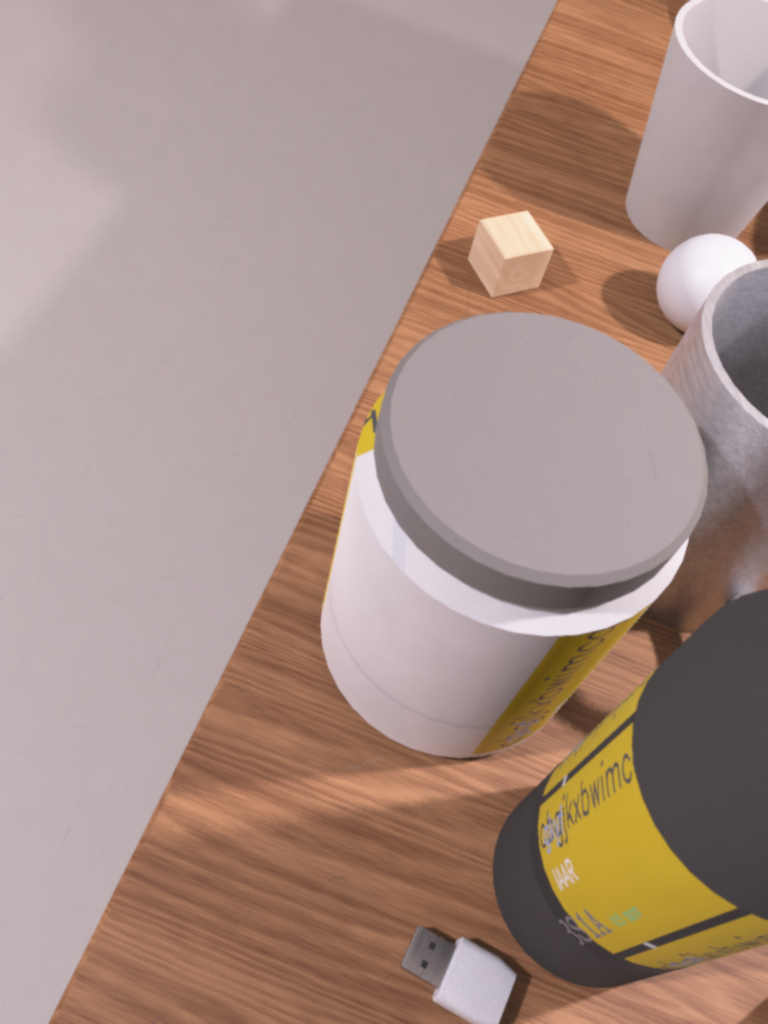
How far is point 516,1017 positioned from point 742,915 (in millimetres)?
114

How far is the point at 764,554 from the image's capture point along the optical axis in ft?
0.966

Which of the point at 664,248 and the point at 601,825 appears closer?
the point at 601,825

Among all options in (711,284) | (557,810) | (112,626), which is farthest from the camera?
(112,626)

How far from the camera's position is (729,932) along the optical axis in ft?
0.628

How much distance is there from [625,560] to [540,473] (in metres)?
0.028

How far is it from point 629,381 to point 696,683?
9.4cm

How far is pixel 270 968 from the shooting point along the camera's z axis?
26.5 cm

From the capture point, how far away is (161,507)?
1055 millimetres

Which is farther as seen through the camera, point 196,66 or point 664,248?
point 196,66

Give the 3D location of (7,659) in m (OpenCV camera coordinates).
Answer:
(-0.372, 0.146, 0.939)

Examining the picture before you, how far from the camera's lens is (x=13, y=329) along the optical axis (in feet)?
3.784

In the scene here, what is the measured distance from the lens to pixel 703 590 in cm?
31.8

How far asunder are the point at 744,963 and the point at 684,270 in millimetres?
261

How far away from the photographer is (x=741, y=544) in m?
0.293

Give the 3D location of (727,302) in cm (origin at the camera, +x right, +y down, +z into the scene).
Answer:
(10.8, -6.6, 30.0)

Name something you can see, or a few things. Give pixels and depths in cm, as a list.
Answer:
- block (510, 253): 39.8 cm
- jar (504, 528): 21.1 cm

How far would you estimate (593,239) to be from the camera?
44.8cm
